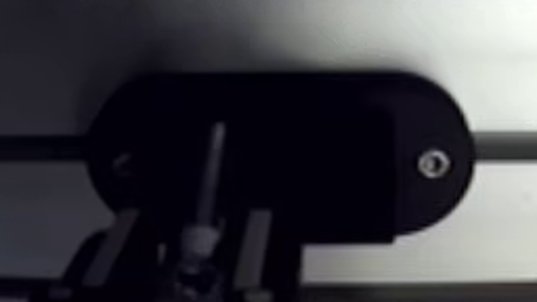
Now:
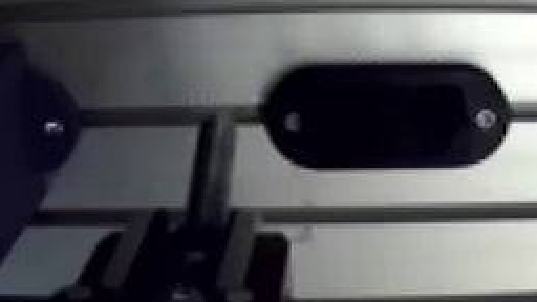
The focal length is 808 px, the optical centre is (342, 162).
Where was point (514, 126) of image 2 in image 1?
[481, 171]
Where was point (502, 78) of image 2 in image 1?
[461, 96]
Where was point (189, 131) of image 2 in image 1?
[4, 168]
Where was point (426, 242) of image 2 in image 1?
out of view
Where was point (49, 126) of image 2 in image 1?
out of view
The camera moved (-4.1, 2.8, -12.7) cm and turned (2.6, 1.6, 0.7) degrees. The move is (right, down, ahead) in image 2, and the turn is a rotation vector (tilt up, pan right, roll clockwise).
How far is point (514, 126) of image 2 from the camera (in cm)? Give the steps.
Same point in image 1: (481, 171)
Lens distortion: small
Corrected for the turn = (481, 171) rotated by (-2.6, -1.6, -0.7) degrees = (458, 206)
Shift in y = 206 - 126 = 80 px
Pixels from centre = 206 - 162 = 44 px
Depth = (focal length * move down - pixels from centre * move ahead) / shift = (808 * 2.8 - 44 * (-12.7)) / 80 = (2262.4 - (-558.8)) / 80 = 2821.2 / 80 = 35.3 cm
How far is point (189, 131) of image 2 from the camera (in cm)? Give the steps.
Same point in image 1: (4, 168)
Lens distortion: too large to triangulate
Depth ~ 35.1 cm
